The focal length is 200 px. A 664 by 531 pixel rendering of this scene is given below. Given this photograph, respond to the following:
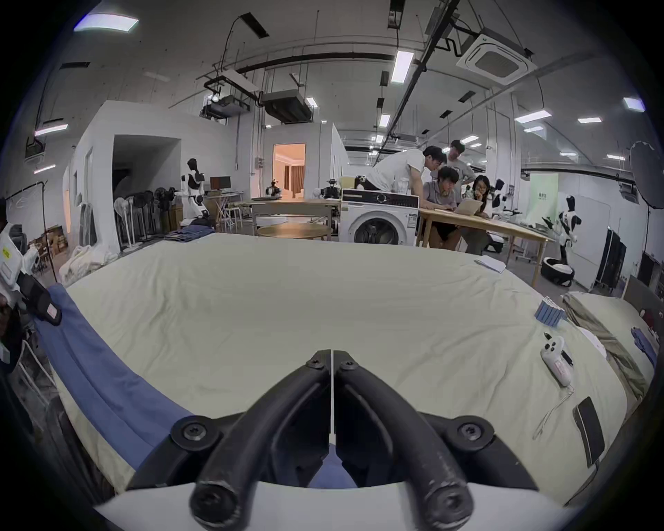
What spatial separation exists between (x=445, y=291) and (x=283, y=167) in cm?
686.2

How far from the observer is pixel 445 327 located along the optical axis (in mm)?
371

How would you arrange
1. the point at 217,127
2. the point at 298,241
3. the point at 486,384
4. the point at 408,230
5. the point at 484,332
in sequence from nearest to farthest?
the point at 486,384 < the point at 484,332 < the point at 298,241 < the point at 408,230 < the point at 217,127

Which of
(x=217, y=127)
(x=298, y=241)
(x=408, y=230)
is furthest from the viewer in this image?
(x=217, y=127)

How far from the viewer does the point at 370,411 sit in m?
0.061

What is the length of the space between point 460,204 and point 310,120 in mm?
5806

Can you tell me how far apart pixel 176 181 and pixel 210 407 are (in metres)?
5.499

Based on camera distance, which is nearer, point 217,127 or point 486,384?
point 486,384

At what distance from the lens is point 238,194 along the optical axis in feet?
16.864

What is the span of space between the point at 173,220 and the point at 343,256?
4.882 meters

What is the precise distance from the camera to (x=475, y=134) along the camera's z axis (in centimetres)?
475.5

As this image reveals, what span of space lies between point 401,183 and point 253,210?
1267 millimetres

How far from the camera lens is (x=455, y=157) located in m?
1.971

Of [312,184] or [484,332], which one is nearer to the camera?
[484,332]

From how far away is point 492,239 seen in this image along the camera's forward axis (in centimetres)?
307.8

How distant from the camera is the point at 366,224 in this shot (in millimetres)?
1463

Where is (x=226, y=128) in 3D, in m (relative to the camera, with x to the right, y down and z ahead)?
(-3.294, -4.305, 4.588)

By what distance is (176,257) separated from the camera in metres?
0.666

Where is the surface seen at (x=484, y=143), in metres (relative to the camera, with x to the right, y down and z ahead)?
(5.407, -4.323, 4.689)

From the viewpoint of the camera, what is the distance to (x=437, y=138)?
676.8cm

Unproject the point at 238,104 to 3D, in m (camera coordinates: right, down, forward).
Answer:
(-2.624, -4.502, 3.857)

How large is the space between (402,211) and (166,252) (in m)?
1.488

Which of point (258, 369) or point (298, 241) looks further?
point (298, 241)
